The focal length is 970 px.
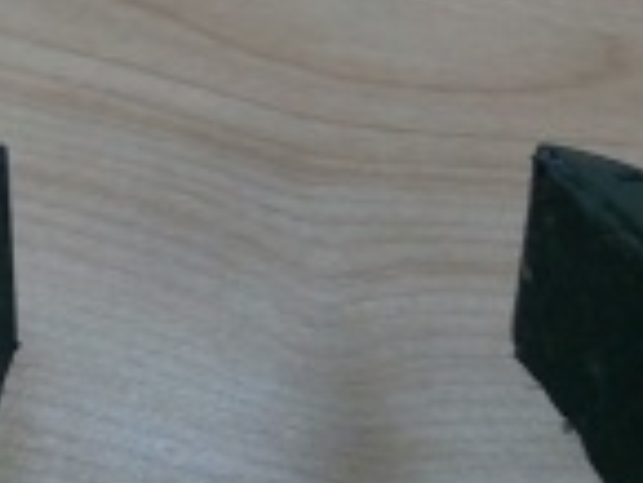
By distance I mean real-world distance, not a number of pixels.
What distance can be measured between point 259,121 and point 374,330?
1.41 inches

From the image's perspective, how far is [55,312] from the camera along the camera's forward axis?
13.1cm

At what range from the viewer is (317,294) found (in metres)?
0.14

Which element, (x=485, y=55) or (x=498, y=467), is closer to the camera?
(x=498, y=467)

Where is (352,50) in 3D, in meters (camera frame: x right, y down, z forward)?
(0.005, -0.031, 0.156)

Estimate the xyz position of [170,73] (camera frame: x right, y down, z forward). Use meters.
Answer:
(-0.024, -0.026, 0.147)

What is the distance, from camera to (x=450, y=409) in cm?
13.9

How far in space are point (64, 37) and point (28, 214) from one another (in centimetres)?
3.0

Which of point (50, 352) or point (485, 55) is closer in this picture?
point (50, 352)

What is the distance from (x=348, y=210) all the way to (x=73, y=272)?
4.2 cm

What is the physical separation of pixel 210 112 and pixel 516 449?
0.212 ft

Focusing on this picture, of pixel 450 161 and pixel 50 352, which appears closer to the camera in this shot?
pixel 50 352

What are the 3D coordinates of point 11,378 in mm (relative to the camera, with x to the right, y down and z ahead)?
(-42, 18, 127)

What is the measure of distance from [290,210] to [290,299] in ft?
0.04

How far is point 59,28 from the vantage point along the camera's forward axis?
0.480ft

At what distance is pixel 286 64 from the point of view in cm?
15.2

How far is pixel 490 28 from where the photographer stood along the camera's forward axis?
16.3 centimetres

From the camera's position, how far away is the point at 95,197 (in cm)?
13.8

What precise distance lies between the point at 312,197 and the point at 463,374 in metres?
0.03

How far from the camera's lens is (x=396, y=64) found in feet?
0.51

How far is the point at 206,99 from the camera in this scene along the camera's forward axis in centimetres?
14.7
